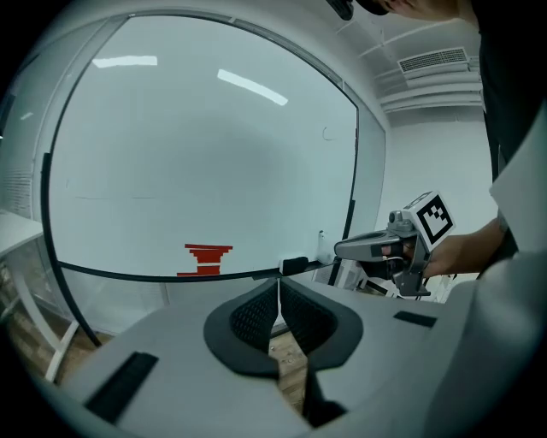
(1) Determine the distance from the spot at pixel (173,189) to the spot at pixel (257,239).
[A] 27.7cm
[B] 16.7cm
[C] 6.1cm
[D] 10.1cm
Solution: A
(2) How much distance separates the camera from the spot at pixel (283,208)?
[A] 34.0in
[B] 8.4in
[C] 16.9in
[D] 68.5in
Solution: C
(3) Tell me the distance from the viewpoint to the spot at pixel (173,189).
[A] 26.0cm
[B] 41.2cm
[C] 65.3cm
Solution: A
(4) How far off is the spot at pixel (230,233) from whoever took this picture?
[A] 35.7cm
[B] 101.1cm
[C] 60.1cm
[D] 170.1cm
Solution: A
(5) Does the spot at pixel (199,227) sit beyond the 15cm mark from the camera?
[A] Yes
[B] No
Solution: A
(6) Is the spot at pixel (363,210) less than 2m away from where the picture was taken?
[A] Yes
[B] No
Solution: A
